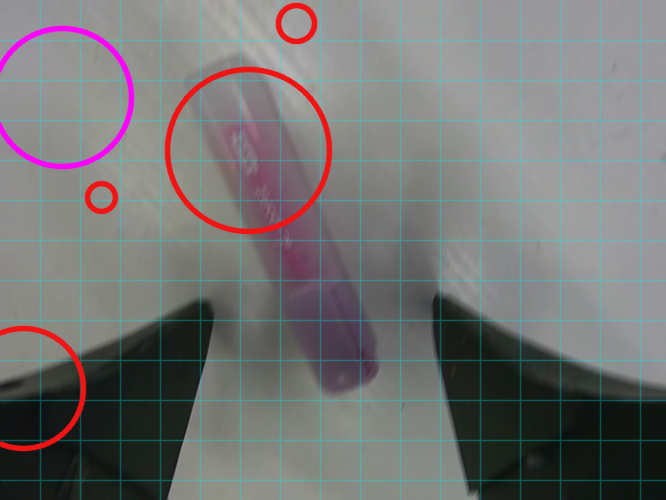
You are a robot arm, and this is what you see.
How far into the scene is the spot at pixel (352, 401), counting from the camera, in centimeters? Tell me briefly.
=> Close to 16.3 centimetres.
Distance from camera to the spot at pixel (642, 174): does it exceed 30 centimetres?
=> No.
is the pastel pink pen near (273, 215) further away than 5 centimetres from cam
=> Yes.
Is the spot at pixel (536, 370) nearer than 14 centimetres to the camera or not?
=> Yes.
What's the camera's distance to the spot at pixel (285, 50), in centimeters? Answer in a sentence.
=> Its depth is about 12.8 centimetres.
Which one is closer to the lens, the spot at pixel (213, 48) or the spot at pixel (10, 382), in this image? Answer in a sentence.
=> The spot at pixel (10, 382) is nearer the lens.
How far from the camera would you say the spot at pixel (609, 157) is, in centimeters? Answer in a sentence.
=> It's roughly 13.4 centimetres from the lens.
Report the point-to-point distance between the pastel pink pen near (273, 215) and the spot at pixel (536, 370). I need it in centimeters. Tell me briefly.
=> Approximately 8.5 centimetres.
